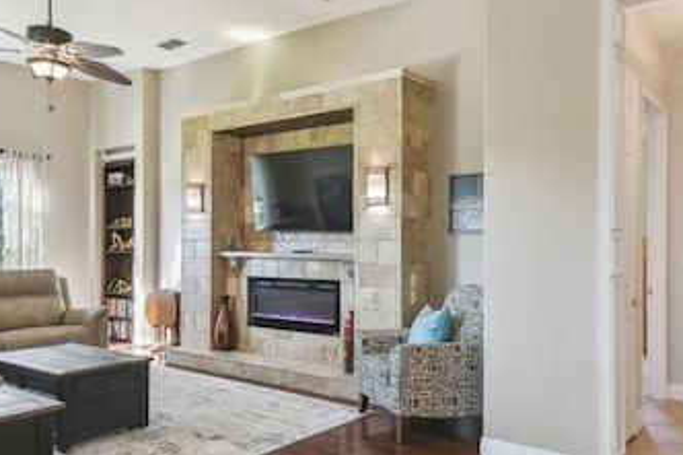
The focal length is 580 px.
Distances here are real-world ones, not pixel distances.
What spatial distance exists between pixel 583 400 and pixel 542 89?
5.76 feet

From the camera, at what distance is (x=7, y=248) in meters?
7.32

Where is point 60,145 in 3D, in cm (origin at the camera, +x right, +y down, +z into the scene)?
(-370, -108, 788)

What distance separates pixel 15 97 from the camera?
293 inches

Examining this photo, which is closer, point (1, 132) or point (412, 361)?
point (412, 361)

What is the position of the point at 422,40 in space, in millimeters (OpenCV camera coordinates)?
(745, -1691, 5289)

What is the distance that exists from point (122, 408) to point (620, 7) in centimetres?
395

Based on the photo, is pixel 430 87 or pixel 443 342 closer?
pixel 443 342

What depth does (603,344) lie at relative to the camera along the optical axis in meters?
3.07

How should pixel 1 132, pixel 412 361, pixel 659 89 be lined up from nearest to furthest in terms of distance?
pixel 412 361, pixel 659 89, pixel 1 132

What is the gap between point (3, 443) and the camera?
7.83 feet

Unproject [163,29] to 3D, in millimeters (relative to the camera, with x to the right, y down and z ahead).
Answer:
(-1846, -2057, 6201)

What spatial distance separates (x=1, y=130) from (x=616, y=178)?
7113mm

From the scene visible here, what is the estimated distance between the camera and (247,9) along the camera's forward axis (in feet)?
18.4

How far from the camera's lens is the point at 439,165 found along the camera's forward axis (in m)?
5.21

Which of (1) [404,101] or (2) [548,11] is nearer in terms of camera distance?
(2) [548,11]

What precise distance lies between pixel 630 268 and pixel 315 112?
10.2ft

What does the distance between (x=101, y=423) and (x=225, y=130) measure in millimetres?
3437

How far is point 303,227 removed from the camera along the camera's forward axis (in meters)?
5.88

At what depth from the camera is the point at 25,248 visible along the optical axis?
7352 millimetres

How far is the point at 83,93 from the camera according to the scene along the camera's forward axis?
319 inches

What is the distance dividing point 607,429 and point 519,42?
223 cm

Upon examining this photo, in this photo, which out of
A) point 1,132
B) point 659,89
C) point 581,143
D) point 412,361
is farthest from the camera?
point 1,132
